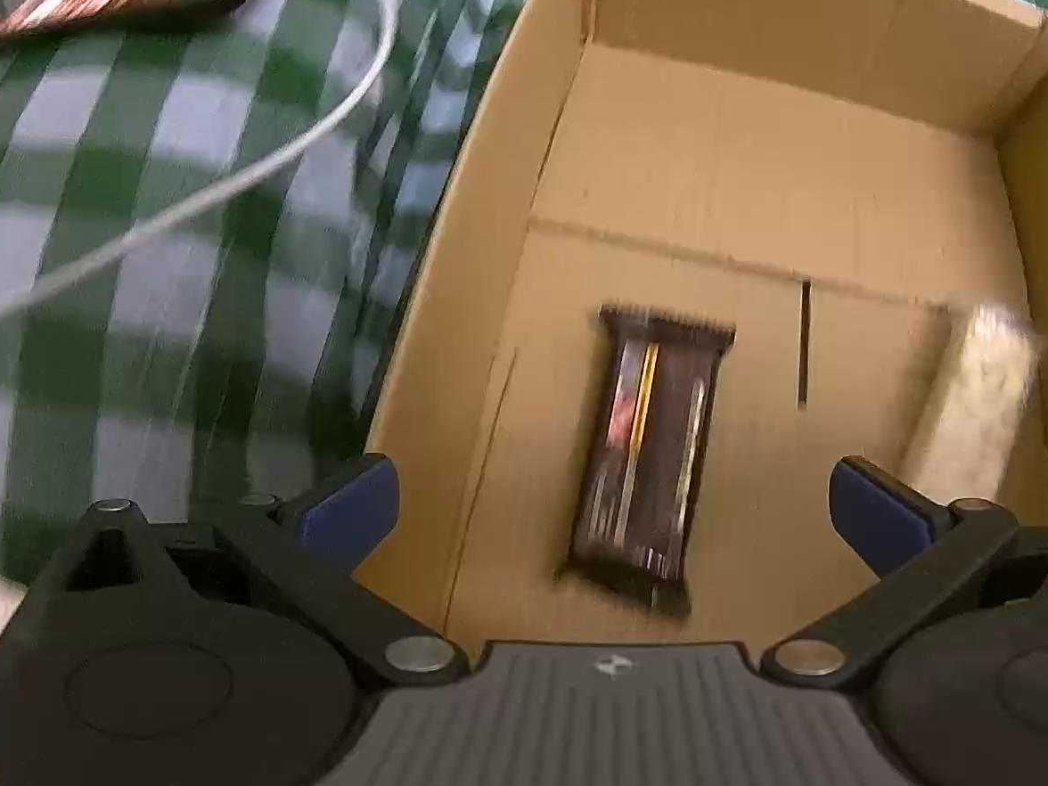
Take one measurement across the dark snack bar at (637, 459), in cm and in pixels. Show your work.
True span: about 4.2 cm
Opposite edges: (590, 451), (700, 470)
Span in the image = sqrt((700 - 590)^2 + (470 - 451)^2) = 112 px
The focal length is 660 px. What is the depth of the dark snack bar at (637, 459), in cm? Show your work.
Depth = focal length * true span / span in the image = 660 * 4.2 / 112 = 24.8 cm
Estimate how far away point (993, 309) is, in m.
0.278
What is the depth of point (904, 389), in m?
0.284
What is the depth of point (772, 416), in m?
0.273
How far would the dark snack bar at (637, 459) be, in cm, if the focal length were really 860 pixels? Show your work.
Depth = focal length * true span / span in the image = 860 * 4.2 / 112 = 32.2 cm
